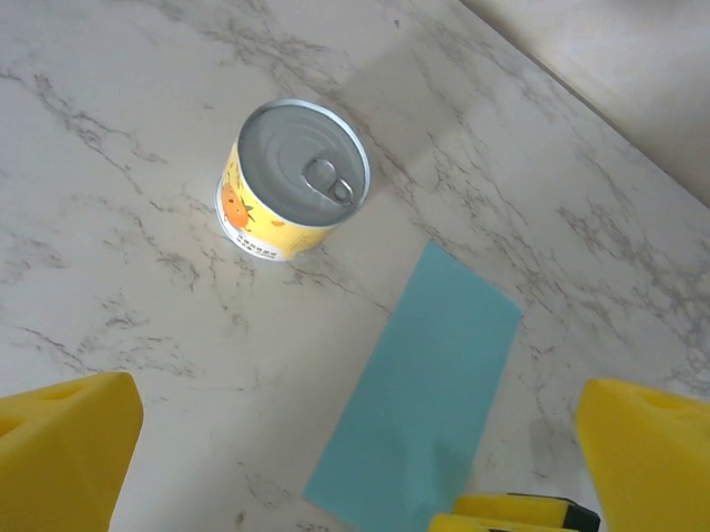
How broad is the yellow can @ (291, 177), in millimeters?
70 millimeters

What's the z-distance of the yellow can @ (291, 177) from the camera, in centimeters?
22.4 centimeters

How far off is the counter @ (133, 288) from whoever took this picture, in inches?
9.1 inches

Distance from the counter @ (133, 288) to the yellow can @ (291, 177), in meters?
0.103 meters

